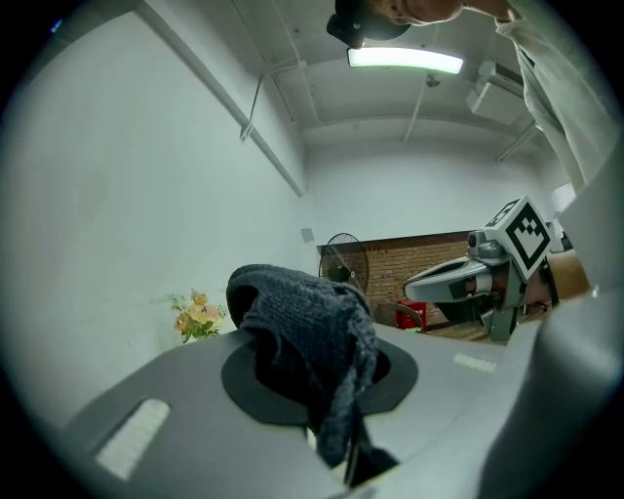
farther item, point (210, 219) vs point (322, 224)	point (322, 224)
farther of point (340, 189) and point (282, 344)	point (340, 189)
distance point (323, 167) to point (340, 189) (metres)	0.491
point (253, 220) distance from lens (metres)	0.933
excess range of point (323, 167) relative to point (362, 338) (metres)	2.059
Euclidean distance point (362, 338) to point (210, 219) (metres)	0.749
point (322, 224) → point (282, 344) length (metres)	2.012
